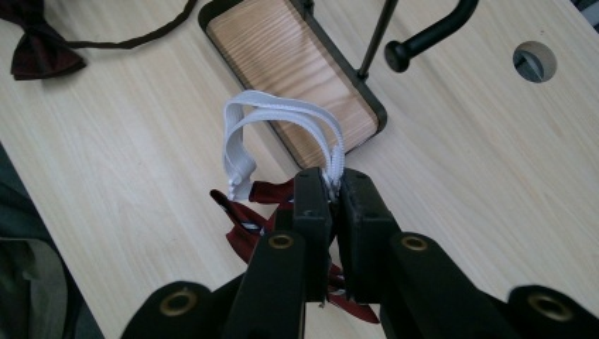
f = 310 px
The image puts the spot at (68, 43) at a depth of 30 centimetres.
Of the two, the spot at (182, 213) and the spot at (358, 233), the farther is the spot at (182, 213).
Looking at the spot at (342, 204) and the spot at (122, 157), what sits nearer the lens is the spot at (342, 204).
